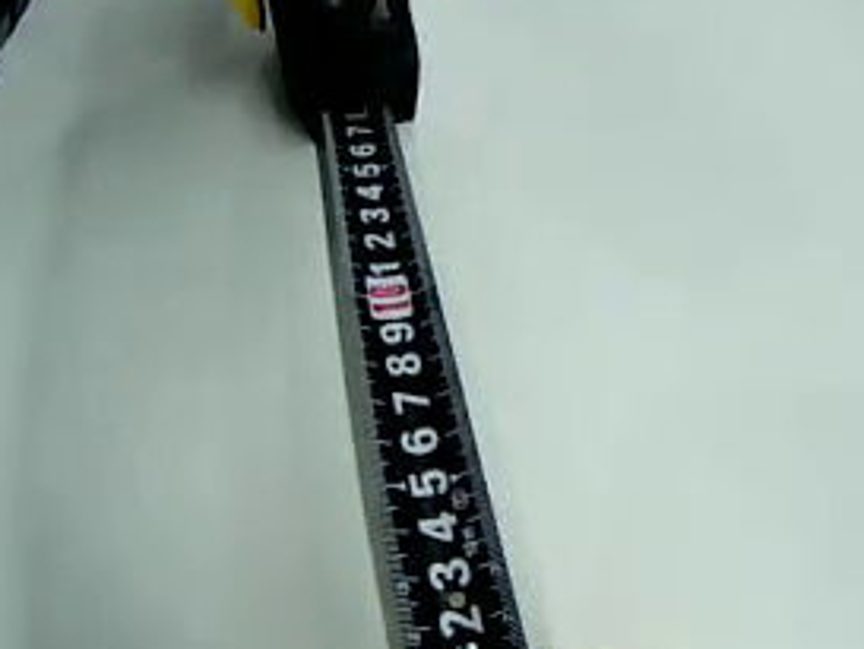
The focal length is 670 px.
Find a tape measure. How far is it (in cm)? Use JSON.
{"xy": [460, 641], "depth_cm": 11.7}
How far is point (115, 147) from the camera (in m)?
0.227
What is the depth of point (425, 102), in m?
0.224
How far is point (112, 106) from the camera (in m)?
0.244
